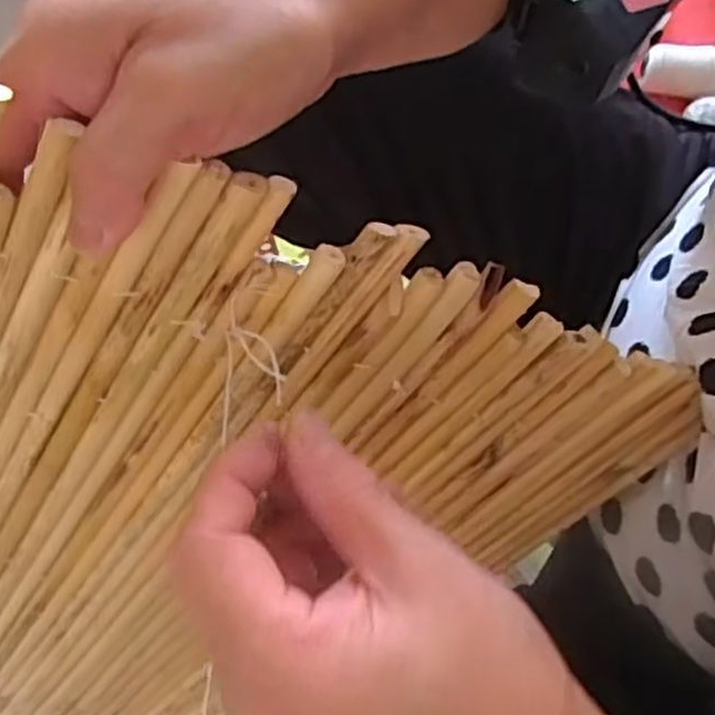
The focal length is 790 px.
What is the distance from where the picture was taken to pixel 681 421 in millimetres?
339

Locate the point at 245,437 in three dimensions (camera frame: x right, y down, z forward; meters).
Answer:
(-0.032, 0.022, 0.219)

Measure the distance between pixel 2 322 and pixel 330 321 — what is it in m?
0.105

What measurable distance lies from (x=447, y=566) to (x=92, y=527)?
19.1cm

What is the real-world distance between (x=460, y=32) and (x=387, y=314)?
97 millimetres

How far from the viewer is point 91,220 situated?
20.5cm

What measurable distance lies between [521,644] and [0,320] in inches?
7.08

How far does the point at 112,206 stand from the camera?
0.664 feet

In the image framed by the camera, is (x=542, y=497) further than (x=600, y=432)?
Yes

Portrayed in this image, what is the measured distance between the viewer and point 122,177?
0.196 metres

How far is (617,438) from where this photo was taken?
1.134ft

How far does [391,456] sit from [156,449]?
96 mm

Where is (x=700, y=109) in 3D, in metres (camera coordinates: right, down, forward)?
(0.345, -0.254, 0.828)

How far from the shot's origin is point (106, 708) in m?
0.503

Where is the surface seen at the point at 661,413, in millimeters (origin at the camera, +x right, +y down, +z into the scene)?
(123, 23, 335)

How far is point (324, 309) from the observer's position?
0.851 ft

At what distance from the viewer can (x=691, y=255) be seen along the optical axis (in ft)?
1.224

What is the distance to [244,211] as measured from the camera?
224 mm

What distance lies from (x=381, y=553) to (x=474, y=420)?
11.8cm
